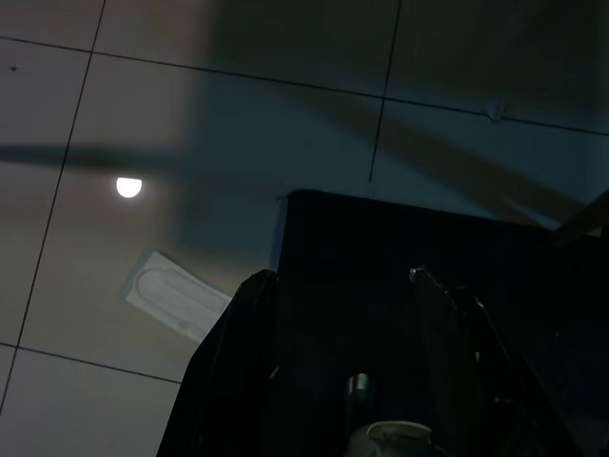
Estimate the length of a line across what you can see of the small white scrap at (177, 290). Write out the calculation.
Actual span ≈ 9.7 cm
Edge pixels: (160, 320), (188, 274)
Span in the image = sqrt((188 - 160)^2 + (320 - 274)^2) = 54 px
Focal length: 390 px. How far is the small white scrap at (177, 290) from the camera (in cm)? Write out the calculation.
Depth = focal length * actual span / span in the image = 390 * 9.7 / 54 = 70.1 cm
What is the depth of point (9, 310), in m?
0.709
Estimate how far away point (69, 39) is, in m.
0.790
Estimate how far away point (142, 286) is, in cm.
70.6
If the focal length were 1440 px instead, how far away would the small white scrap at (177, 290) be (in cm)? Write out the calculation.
Depth = focal length * actual span / span in the image = 1440 * 9.7 / 54 = 258.7 cm
